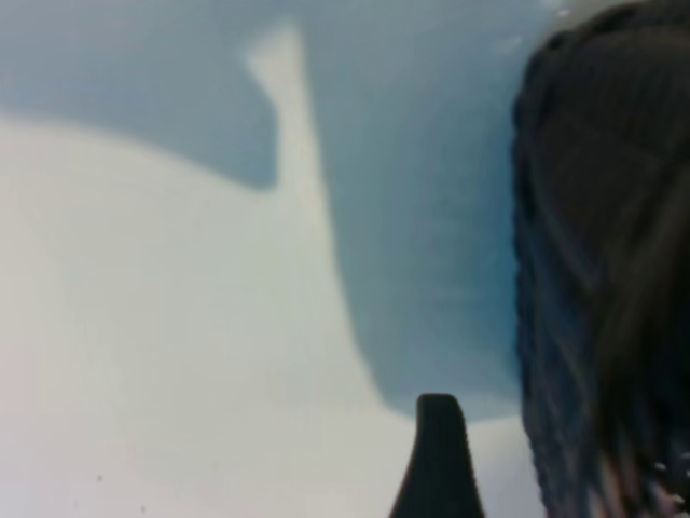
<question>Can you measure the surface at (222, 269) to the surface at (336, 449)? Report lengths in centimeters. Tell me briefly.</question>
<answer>Approximately 9 cm.</answer>
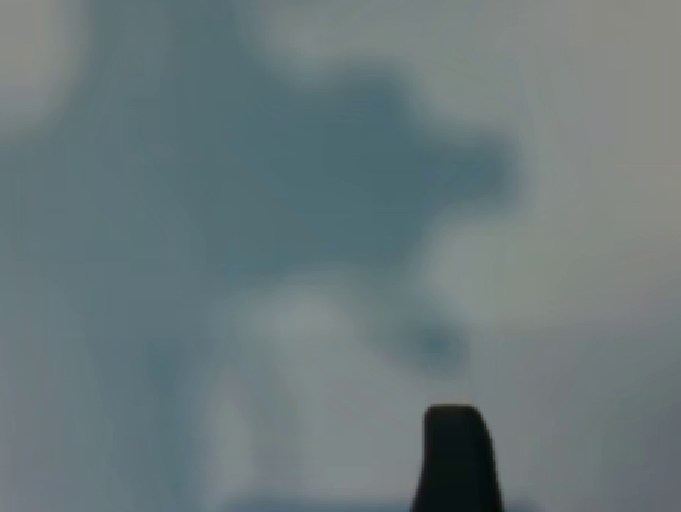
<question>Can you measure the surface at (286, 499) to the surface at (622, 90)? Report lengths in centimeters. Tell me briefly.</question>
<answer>Approximately 18 cm.</answer>
